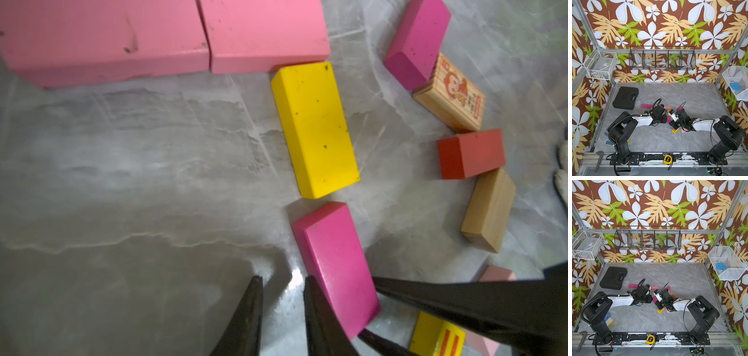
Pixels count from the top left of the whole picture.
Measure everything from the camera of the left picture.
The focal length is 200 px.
depth from camera for the pink blocks @ (267, 33)
[mm]

90 millimetres

Is the plain wooden block @ (489, 209) small enough across to fit a 20 millimetres opening?

no

how long is the thing, the plain wooden block @ (489, 209)
[mm]

64 millimetres

